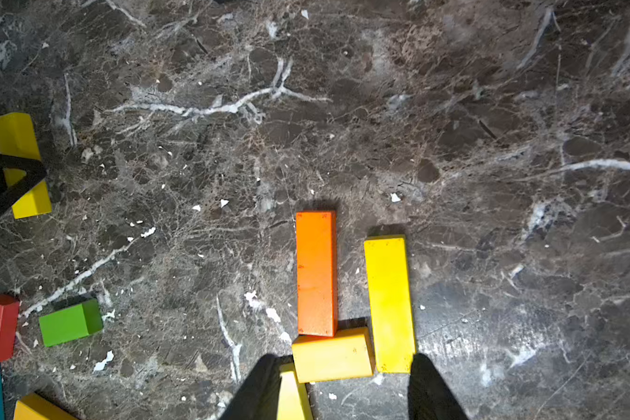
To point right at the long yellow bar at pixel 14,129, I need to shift 29.9 cm left and 0.1 cm up.
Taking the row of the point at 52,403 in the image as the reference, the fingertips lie above it.
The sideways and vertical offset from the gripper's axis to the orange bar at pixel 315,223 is 2.1 cm left and 4.7 cm down.
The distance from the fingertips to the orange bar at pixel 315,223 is 15.1 cm.
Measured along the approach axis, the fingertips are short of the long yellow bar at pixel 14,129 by 21.2 cm.
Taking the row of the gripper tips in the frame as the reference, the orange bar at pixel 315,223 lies above it.
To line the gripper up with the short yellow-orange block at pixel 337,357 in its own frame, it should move 0.4 cm left and 12.8 cm down.
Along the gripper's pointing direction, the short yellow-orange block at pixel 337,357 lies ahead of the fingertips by 9.7 cm.
